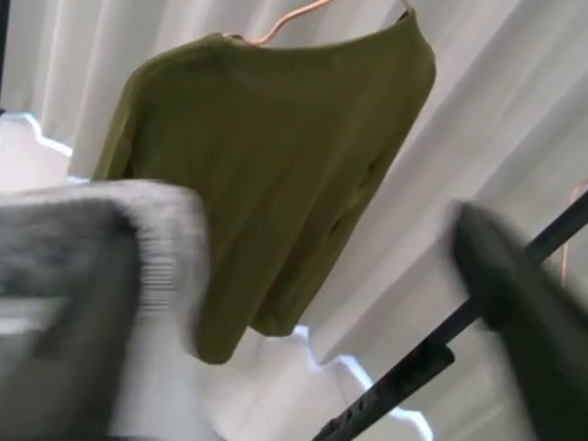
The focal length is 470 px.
- Is pixel (293, 350) set back farther from the camera than pixel (218, 180)? True or false?
- True
- I'm wondering how far pixel (437, 229) is from pixel (461, 124). Use a full sentence.
- The real-world distance between pixel (461, 124) and pixel (437, 229) is approximately 0.8 ft.
- How far away does pixel (101, 116) sit from the point where this was shot? Use a full sentence.
- In this image, the depth of pixel (101, 116) is roughly 4.5 ft.
- How much distance separates the camera from pixel (461, 124)? Use a full sentence.
- The range from the camera to pixel (461, 124) is 3.4 ft.
- Give the depth of pixel (437, 229) relative to the camera. Use a full sentence.
- The z-distance from the camera to pixel (437, 229) is 3.7 ft.
